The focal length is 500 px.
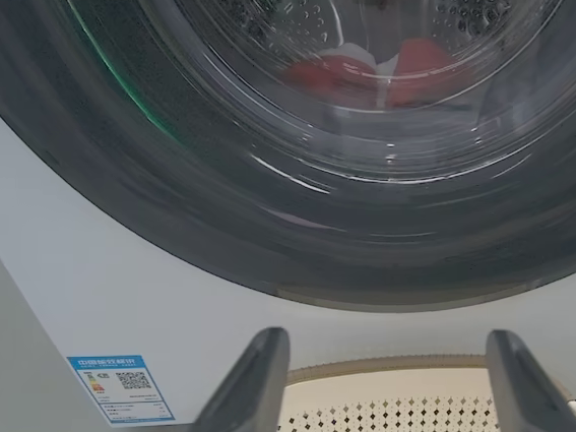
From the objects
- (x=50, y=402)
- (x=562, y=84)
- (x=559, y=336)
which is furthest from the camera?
(x=50, y=402)

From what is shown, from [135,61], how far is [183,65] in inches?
1.12

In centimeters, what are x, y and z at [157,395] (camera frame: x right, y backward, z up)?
(-11.8, -46.4, -16.5)

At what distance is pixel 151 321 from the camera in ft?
1.348

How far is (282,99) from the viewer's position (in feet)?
1.130

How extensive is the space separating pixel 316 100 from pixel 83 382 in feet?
1.040

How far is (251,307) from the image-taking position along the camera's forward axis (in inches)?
15.52

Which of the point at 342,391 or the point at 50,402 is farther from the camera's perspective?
the point at 50,402

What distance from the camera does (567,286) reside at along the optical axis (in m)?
0.360

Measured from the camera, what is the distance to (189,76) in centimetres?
32.0

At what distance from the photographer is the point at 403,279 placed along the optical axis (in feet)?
1.058

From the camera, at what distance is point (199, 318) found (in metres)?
0.404

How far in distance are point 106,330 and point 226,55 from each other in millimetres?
234

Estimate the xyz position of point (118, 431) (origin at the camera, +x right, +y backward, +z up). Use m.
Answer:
(-0.176, -0.530, -0.225)

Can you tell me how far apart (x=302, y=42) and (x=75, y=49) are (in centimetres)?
14.9

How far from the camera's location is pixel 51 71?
11.28 inches

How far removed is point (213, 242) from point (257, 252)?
27 millimetres

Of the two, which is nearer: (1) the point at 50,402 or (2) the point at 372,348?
(2) the point at 372,348

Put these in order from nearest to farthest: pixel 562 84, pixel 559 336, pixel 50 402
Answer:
pixel 562 84
pixel 559 336
pixel 50 402

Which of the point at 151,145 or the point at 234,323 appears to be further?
the point at 234,323

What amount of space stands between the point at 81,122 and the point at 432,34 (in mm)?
231

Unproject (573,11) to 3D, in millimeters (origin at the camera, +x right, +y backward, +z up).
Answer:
(173, -294, 127)

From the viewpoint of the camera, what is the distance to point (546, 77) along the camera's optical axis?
11.80 inches
